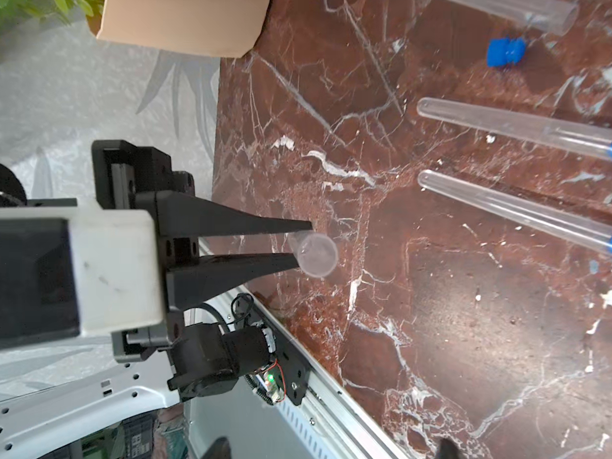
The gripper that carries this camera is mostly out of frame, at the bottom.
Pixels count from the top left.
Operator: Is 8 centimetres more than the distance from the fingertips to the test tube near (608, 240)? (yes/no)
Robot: no
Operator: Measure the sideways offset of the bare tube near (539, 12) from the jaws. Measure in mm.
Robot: About 135 millimetres to the right.
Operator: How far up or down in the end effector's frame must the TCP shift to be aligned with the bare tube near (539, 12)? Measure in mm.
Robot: Go 127 millimetres up.
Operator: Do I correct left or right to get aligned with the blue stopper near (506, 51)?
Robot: Right, that's it.
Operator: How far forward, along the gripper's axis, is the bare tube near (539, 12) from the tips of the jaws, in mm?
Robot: I'd say 201 millimetres.
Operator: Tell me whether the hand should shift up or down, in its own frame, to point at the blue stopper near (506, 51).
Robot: Shift up.
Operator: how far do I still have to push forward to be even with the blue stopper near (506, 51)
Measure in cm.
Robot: Around 19.9 centimetres forward.
